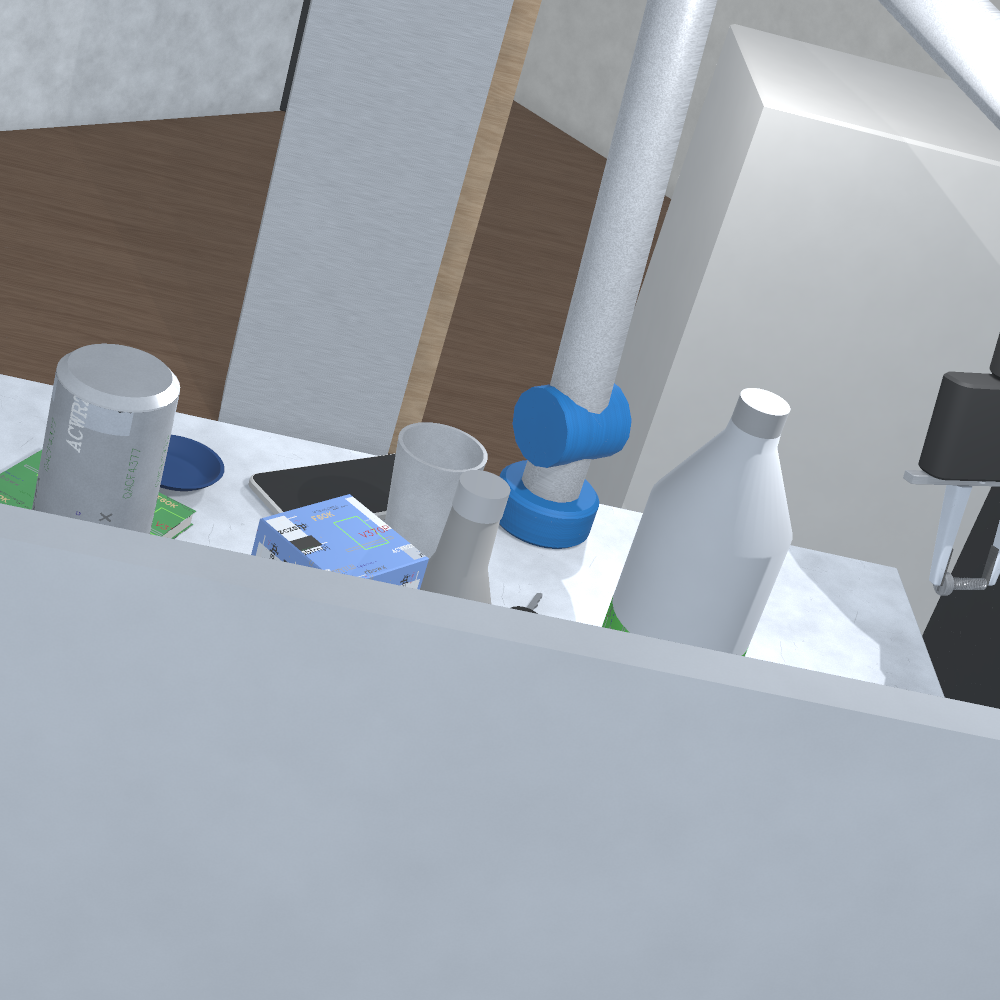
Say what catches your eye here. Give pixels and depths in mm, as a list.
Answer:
- cup (428, 480): 1393 mm

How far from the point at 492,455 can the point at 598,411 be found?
6.354ft

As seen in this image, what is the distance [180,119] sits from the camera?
4325 mm

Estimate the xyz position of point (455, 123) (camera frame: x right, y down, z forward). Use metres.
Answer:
(-0.068, -0.575, 2.992)

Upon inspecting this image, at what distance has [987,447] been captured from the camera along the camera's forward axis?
120.0cm

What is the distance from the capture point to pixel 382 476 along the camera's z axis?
60.51 inches

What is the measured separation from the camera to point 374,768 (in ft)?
2.309

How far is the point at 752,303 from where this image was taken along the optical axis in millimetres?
2276

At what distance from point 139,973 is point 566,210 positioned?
12.574ft

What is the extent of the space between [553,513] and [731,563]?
39.7 cm

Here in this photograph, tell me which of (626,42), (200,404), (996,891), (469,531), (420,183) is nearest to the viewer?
(996,891)

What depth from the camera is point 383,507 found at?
1.498 m

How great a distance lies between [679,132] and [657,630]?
41.6cm

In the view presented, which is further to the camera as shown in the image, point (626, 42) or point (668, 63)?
point (626, 42)

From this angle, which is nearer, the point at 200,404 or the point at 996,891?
the point at 996,891

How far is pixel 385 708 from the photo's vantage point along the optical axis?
690mm

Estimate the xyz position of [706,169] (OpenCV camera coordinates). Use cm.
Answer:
(24.8, -39.7, 235.4)

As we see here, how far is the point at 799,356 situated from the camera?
231.5 centimetres
